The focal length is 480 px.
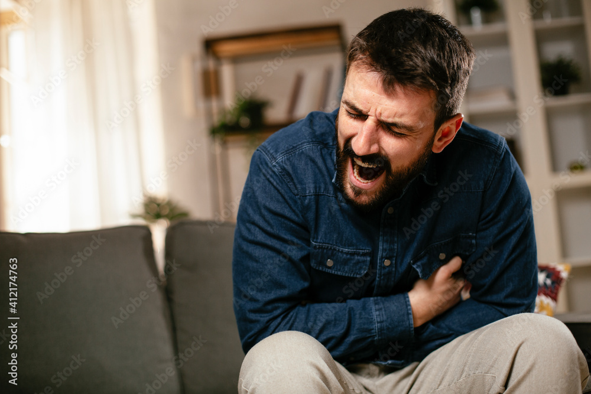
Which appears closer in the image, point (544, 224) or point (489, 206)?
point (489, 206)

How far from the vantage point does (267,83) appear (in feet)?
10.7

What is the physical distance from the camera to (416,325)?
1.01m

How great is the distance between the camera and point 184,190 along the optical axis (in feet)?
10.9

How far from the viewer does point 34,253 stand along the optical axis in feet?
4.46

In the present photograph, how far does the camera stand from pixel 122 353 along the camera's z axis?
1.33 metres

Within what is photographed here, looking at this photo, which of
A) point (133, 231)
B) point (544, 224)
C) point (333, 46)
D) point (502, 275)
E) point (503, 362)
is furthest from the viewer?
point (333, 46)

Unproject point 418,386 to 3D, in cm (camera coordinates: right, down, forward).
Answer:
(26, 39, 99)

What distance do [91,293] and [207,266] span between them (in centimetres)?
34

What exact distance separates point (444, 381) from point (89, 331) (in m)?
0.94

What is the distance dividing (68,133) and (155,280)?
1.81 meters

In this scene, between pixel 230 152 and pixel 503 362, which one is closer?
pixel 503 362

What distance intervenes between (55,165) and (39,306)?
5.48 feet

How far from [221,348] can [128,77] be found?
2338 millimetres

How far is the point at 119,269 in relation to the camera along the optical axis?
1409 mm

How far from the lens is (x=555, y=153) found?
2887 mm

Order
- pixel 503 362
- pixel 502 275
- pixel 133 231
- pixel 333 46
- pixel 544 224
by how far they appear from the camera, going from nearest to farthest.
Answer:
pixel 503 362 < pixel 502 275 < pixel 133 231 < pixel 544 224 < pixel 333 46

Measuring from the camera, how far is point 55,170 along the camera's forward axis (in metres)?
2.75

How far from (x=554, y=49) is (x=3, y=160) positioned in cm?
320

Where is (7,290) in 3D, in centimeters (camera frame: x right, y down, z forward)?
(-78, 25, 130)

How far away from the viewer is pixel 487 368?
0.88m

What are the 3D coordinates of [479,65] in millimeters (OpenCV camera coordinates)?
(1131, -806, 2930)

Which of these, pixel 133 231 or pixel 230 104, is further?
pixel 230 104
